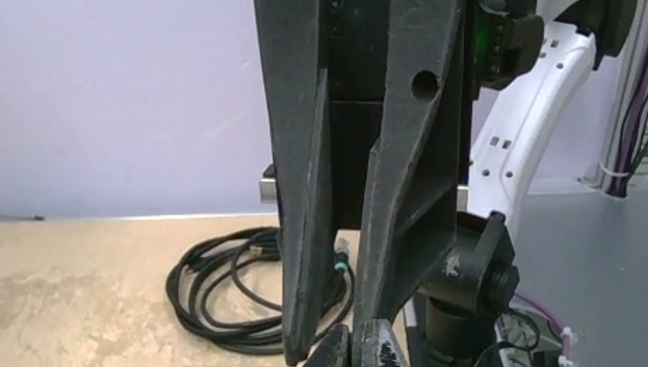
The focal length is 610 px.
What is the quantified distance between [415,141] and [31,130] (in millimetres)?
713

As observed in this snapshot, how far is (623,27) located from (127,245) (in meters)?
0.566

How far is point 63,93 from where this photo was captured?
2.453ft

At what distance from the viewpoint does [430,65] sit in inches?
6.66

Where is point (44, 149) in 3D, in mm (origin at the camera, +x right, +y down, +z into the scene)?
(-339, -39, 787)

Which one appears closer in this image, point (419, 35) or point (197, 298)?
point (419, 35)

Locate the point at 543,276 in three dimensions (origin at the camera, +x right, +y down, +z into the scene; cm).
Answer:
(23.7, 10.0, 62.4)

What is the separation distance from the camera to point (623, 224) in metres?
0.699

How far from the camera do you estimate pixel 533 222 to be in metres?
0.707

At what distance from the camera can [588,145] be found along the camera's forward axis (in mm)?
758

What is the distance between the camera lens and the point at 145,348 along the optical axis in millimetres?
577

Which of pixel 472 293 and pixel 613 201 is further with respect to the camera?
pixel 613 201

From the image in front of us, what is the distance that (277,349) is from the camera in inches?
22.07

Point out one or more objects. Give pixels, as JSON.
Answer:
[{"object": "black cable coil", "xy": [227, 290]}]

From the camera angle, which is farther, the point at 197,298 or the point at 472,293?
the point at 197,298

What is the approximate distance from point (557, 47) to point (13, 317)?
57.2cm

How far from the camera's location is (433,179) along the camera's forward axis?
7.73 inches

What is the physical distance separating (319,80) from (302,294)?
62 millimetres
